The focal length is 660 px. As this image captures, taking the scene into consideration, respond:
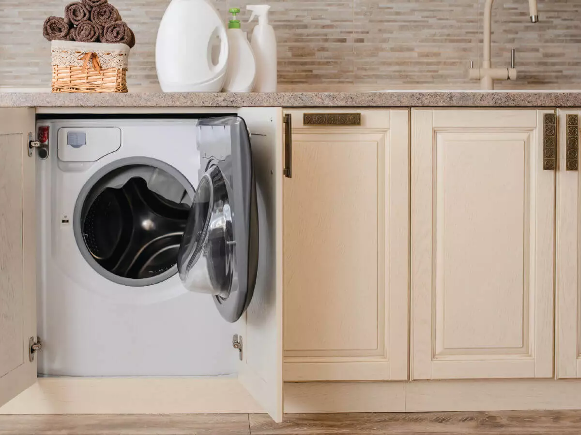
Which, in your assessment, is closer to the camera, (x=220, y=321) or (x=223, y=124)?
(x=223, y=124)

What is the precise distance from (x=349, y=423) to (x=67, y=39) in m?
1.29

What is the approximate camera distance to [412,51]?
233 cm

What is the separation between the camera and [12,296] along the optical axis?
1565mm

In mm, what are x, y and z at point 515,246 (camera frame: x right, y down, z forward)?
(593, 76, 1783)

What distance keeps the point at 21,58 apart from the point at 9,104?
677mm

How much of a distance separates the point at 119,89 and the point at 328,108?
578 millimetres

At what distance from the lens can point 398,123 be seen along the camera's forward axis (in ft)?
5.72

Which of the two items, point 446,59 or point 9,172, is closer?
point 9,172

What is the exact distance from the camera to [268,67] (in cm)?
201

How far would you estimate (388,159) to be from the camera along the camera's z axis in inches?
68.8

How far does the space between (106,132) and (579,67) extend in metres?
1.67

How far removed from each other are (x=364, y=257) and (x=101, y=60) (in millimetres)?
893

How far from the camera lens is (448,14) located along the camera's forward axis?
234 centimetres

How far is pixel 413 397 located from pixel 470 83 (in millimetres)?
1131

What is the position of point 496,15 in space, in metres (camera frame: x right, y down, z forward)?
(0.72, -0.71, 2.36)

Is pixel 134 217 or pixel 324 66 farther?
pixel 324 66

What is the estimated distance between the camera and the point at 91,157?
1.72m

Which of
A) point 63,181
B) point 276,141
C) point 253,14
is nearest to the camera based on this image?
point 276,141

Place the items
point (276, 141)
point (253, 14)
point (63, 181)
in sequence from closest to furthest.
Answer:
point (276, 141), point (63, 181), point (253, 14)

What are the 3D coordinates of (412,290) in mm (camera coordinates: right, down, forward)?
(321, 194, 1770)

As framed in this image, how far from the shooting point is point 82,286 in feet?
5.68

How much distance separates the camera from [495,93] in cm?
175
